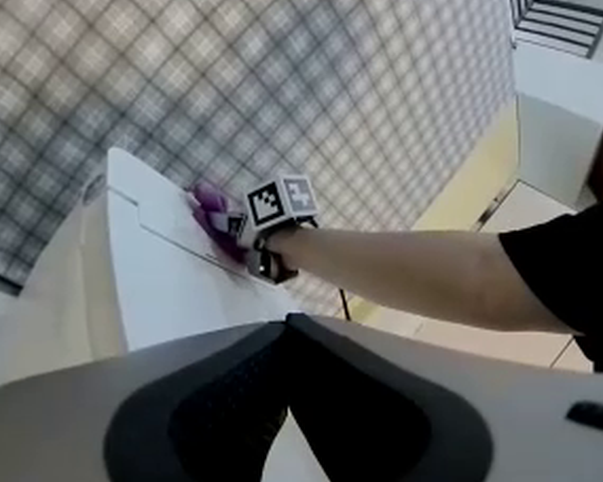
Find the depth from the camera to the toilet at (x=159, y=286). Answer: 32.3 centimeters
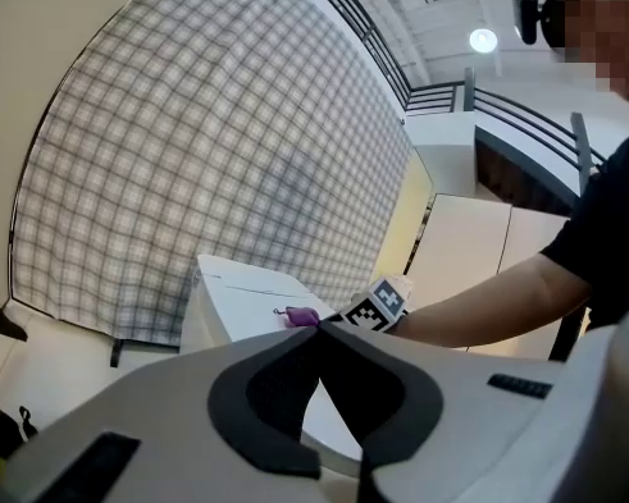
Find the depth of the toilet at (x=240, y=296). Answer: 44.4 centimeters
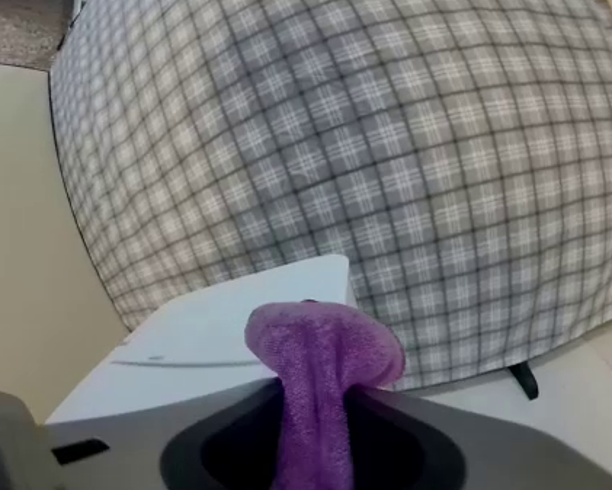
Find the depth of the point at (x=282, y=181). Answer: 42.1 centimeters
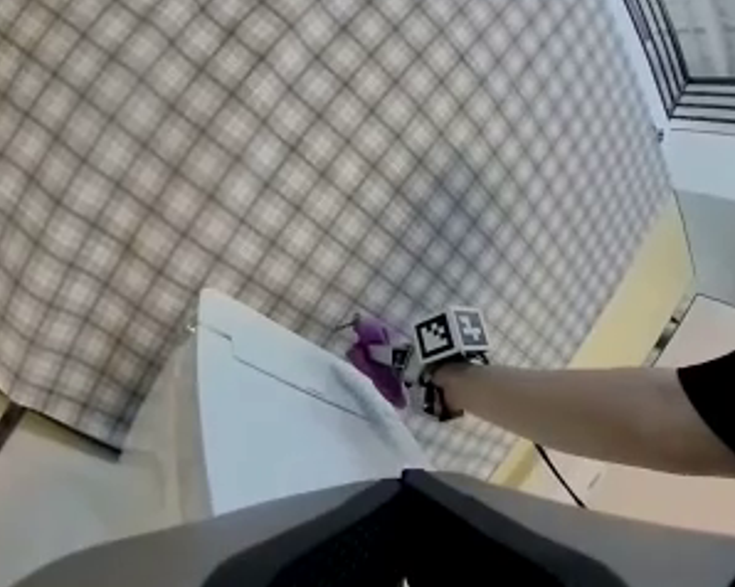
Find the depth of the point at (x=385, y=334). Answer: 62.3 centimeters
